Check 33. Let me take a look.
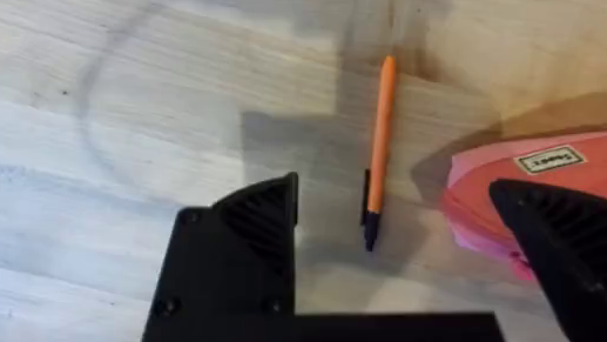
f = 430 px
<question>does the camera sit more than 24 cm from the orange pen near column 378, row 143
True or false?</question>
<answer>true</answer>
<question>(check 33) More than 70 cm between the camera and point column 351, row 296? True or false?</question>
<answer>false</answer>
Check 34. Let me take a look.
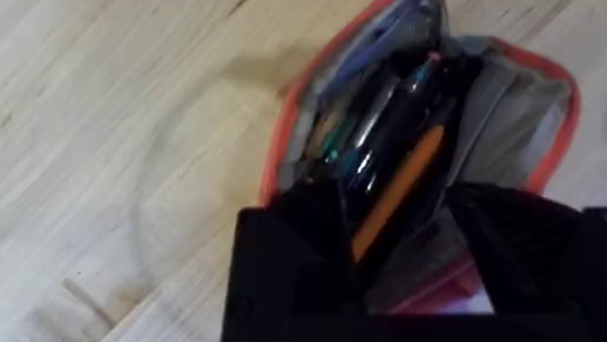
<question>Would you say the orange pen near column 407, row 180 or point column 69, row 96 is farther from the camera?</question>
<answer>point column 69, row 96</answer>
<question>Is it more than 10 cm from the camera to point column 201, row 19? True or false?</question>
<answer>true</answer>
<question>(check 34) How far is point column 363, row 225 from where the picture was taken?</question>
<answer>22.9 cm</answer>
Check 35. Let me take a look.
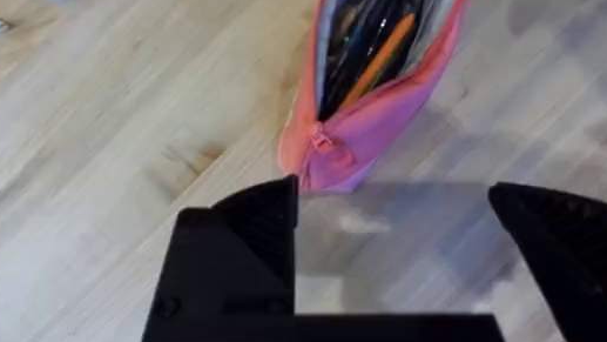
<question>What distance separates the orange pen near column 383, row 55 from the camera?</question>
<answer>36.3 cm</answer>
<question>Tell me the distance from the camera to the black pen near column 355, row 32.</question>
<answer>37.2 cm</answer>
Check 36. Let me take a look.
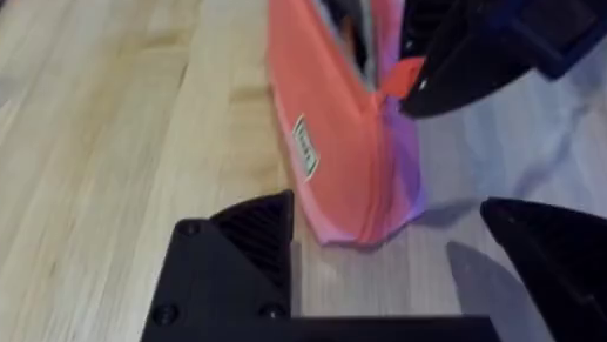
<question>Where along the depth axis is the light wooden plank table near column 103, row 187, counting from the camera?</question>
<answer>32.0 cm</answer>
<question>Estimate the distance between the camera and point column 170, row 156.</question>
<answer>32.7 cm</answer>
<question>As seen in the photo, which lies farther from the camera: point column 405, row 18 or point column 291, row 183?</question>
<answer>point column 291, row 183</answer>
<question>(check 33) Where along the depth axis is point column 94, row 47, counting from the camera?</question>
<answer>30.0 cm</answer>
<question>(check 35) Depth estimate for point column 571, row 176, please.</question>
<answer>37.1 cm</answer>
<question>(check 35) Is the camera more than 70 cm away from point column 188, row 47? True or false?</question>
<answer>false</answer>
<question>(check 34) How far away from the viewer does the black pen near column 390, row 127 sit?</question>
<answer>22.0 cm</answer>
